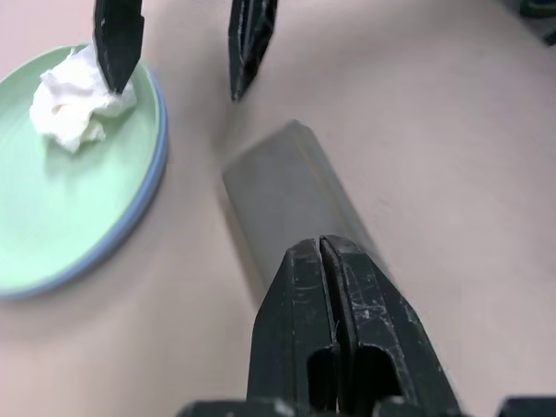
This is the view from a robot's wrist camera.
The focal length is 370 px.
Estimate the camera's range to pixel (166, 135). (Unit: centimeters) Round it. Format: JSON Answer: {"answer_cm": 25}
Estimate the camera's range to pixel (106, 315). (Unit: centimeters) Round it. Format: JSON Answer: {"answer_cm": 23}
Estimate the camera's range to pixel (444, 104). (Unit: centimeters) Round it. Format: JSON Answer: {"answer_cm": 21}
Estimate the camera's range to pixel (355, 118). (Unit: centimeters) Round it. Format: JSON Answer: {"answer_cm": 23}
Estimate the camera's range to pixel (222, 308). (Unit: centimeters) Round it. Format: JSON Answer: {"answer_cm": 21}
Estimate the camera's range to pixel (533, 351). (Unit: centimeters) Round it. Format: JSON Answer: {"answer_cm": 16}
